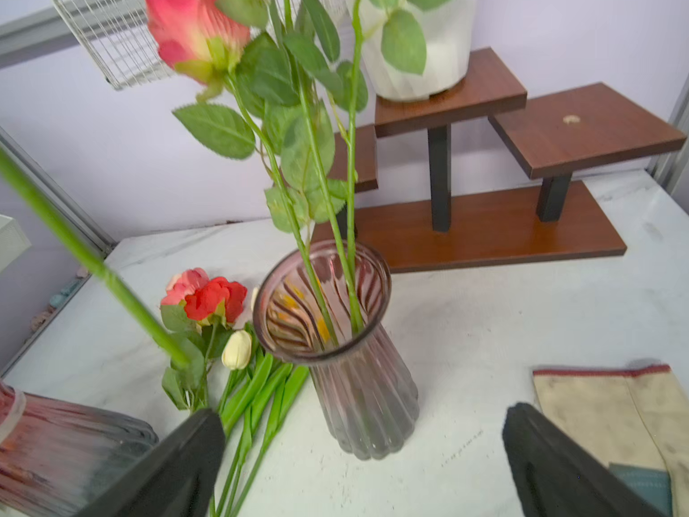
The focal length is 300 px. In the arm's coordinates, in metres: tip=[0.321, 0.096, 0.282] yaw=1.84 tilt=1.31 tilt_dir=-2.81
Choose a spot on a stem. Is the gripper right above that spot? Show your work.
Stem: at (304, 103)
Spot straight below the gripper: below the image
Gap right in the image ≈ -0.031 m
Gap up in the image ≈ 0.178 m
Image right, in the arm's axes = (cos(yaw), sin(yaw)) = (cos(1.84), sin(1.84)) = (-0.266, 0.964)
Image up, in the arm's axes = (-sin(yaw), cos(yaw)) = (-0.964, -0.266)
Move = gap right × image right + gap up × image up = -0.031 × (-0.266, 0.964) + 0.178 × (-0.964, -0.266) = (-0.163, -0.077) m
New position = tip + move = (0.321, 0.096) + (-0.163, -0.077) = (0.158, 0.019) m
Length of the move = √((-0.163)² + (-0.077)²) = 0.180 m
Lined up (within 0.02 m)? 0.180 ≥ 0.02, so no
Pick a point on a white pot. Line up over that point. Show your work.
White pot: at (447, 23)
Spot straight below the gripper: below the image
Gap right in the image ≈ 0.090 m
Gap up in the image ≈ 0.302 m
Image right, in the arm's axes = (cos(yaw), sin(yaw)) = (cos(1.84), sin(1.84)) = (-0.266, 0.964)
Image up, in the arm's axes = (-sin(yaw), cos(yaw)) = (-0.964, -0.266)
Move = gap right × image right + gap up × image up = 0.090 × (-0.266, 0.964) + 0.302 × (-0.964, -0.266) = (-0.315, 0.006) m
New position = tip + move = (0.321, 0.096) + (-0.315, 0.006) = (0.006, 0.102) m
Length of the move = √((-0.315)² + 0.006²) = 0.315 m
Lined up before the move (within 0.02 m)? 0.315 ≥ 0.02, so no
